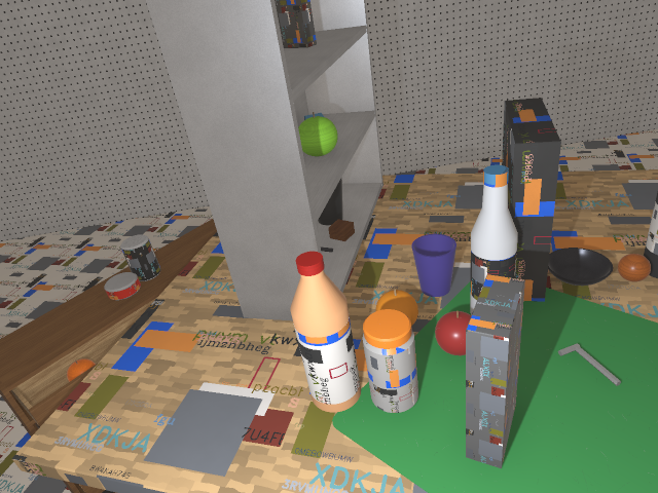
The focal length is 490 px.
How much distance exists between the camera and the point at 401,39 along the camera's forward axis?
2.635m

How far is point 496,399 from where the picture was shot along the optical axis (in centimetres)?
46.5

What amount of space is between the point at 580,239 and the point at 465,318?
35.1 cm

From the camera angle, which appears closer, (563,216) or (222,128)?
(222,128)

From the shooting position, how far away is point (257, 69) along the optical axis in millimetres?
569

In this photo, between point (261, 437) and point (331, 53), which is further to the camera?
point (331, 53)

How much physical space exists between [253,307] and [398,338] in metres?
0.320

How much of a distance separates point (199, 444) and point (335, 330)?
23.1 centimetres

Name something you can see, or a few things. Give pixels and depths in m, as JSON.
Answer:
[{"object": "bottle", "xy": [492, 233], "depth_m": 0.627}, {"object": "box", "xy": [492, 368], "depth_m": 0.446}, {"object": "cup", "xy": [434, 266], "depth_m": 0.736}, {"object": "ball", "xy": [633, 267], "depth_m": 0.714}]

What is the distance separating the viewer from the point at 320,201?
71.0 cm

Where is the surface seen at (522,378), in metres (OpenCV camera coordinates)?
(0.245, 0.167, 0.613)

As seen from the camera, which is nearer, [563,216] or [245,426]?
[245,426]

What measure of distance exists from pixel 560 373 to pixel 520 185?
0.245 m

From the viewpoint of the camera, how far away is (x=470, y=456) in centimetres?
52.8

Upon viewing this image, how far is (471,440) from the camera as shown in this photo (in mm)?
513

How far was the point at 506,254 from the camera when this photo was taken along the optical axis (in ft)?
2.087

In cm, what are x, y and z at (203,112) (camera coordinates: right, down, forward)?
(-16.0, -17.1, 61.8)

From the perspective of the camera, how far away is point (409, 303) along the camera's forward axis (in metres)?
0.695
